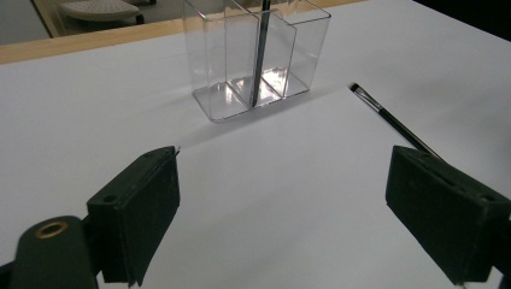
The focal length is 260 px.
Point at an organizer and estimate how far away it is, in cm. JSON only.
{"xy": [254, 46], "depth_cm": 21.9}
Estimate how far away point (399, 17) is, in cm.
49.0
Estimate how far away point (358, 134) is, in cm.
26.5
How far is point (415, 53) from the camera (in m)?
0.395
